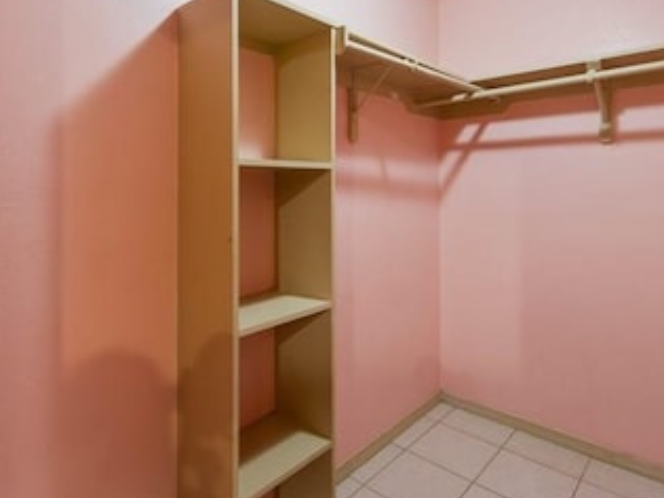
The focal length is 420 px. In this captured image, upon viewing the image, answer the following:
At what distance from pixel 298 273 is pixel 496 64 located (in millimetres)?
1540

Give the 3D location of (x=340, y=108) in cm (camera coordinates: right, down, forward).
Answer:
(4, -63, 177)

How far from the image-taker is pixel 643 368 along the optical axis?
6.26 feet

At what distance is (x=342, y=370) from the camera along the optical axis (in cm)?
192

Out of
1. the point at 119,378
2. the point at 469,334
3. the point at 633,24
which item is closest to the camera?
the point at 119,378

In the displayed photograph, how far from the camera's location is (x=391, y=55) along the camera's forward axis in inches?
60.3

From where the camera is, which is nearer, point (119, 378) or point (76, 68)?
point (76, 68)

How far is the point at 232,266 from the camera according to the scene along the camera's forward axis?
1.12 meters

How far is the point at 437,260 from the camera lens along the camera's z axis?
2.40 m

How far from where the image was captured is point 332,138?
4.31 ft

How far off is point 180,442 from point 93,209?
73cm

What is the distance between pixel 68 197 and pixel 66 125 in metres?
0.18

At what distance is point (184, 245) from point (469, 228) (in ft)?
5.11

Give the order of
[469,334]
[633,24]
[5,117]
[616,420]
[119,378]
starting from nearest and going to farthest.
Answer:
[5,117] → [119,378] → [633,24] → [616,420] → [469,334]

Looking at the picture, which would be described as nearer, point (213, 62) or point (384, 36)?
point (213, 62)

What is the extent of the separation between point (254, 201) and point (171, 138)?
0.35 meters

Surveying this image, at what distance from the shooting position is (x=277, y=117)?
1471 millimetres

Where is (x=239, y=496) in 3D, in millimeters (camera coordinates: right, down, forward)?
(-242, 618, 1228)

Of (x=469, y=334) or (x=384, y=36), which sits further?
(x=469, y=334)

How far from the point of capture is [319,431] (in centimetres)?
152

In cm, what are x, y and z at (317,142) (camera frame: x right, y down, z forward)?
(-5, -37, 135)

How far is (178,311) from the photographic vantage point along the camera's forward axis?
1.31 meters

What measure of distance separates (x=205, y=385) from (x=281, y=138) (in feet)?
2.67
